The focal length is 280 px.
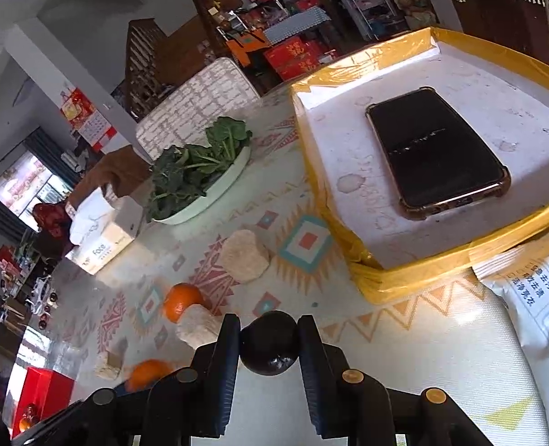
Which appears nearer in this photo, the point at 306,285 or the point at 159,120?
the point at 306,285

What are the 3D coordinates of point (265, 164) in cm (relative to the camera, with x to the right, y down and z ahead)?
(-1.1, -6.9, 32.4)

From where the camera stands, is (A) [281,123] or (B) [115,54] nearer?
(A) [281,123]

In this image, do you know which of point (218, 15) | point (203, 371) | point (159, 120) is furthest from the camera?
point (218, 15)

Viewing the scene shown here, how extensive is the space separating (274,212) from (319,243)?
0.069 meters

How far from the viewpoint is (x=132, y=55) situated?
309.7 centimetres

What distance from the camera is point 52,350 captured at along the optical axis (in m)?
0.377

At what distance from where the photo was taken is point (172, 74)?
3361mm

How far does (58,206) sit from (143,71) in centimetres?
220.8

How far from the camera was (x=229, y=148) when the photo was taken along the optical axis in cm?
31.5

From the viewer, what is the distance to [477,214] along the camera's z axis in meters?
0.131

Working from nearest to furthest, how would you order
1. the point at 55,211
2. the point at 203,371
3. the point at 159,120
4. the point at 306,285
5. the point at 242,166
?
the point at 203,371 → the point at 306,285 → the point at 242,166 → the point at 159,120 → the point at 55,211

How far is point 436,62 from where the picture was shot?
26.9 cm

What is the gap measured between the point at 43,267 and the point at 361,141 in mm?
4272

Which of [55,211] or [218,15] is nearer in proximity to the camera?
[218,15]

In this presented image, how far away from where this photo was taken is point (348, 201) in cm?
20.0

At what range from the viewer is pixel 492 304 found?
10.1 cm

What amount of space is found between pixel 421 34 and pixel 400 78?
93 millimetres

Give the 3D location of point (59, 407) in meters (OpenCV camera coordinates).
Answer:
(-0.280, 0.231, 0.218)

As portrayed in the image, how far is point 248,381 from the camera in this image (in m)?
0.149

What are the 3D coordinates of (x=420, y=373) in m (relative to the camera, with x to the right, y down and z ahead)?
(0.069, 0.067, 0.102)

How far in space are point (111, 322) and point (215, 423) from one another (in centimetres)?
31.3

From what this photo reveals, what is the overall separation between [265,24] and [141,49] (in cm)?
234.2
